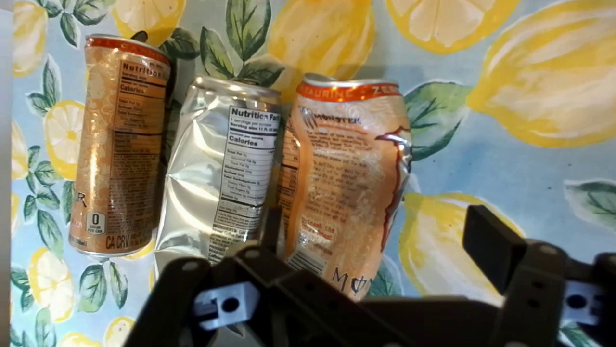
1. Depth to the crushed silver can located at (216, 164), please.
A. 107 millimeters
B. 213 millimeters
B
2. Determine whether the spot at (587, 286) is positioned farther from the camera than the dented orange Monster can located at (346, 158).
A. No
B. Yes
A
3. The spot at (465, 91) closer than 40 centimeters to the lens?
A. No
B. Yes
B
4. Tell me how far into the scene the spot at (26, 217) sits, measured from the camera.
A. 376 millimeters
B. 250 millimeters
A
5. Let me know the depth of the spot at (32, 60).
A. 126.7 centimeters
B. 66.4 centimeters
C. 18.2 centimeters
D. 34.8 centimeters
D
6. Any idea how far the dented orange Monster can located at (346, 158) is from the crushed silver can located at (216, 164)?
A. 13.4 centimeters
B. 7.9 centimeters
B
